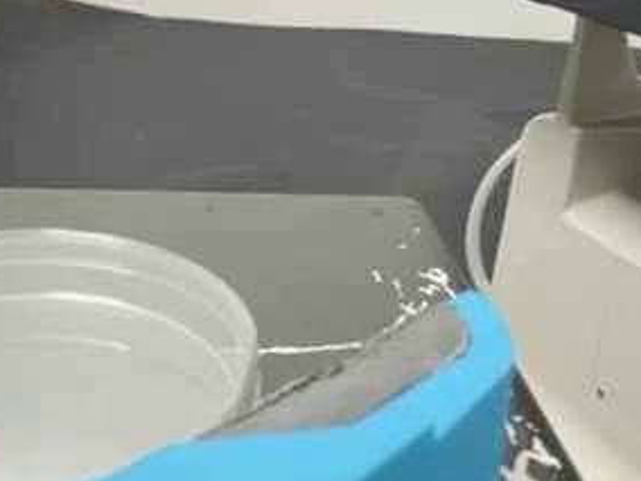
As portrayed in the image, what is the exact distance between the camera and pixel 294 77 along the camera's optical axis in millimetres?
711

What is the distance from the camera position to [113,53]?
2.417ft

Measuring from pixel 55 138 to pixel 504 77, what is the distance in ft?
1.072

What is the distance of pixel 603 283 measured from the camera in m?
0.338

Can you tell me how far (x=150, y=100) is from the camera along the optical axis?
2.162ft

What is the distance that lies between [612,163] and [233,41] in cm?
48.5

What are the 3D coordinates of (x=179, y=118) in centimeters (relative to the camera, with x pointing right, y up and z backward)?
(-9.0, 7.8, -63.2)

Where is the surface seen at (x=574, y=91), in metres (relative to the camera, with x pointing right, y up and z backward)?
(0.089, 0.052, -0.340)

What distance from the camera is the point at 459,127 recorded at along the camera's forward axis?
0.618 metres

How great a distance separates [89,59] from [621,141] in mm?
473

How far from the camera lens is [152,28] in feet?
2.631

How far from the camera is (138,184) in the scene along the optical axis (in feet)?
1.784

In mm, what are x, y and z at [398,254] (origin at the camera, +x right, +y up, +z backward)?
(18, -3, -224)

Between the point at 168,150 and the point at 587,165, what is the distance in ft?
0.994

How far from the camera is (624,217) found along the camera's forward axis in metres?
0.342

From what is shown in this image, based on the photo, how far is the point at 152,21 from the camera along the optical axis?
821 millimetres
